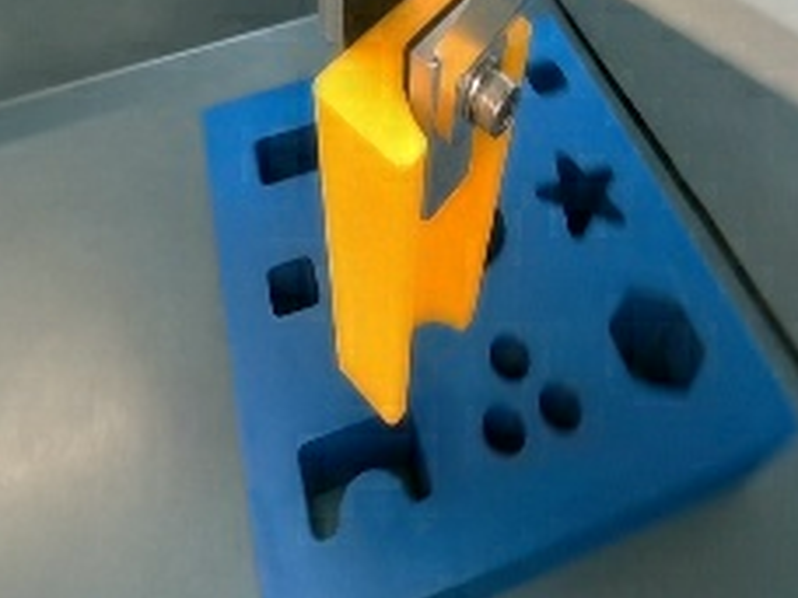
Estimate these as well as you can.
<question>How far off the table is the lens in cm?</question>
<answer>Around 26 cm</answer>
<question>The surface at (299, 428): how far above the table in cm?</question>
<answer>Around 5 cm</answer>
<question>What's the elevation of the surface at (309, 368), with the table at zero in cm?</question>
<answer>Around 5 cm</answer>
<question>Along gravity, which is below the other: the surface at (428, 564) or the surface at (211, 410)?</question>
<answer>The surface at (211, 410)</answer>
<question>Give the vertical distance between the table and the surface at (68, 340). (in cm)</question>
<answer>Around 0 cm</answer>
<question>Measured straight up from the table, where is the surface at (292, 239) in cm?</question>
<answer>Around 5 cm</answer>
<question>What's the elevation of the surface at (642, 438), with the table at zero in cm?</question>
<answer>Around 5 cm</answer>
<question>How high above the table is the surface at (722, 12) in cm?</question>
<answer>Around 23 cm</answer>
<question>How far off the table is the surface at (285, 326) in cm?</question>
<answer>Around 5 cm</answer>
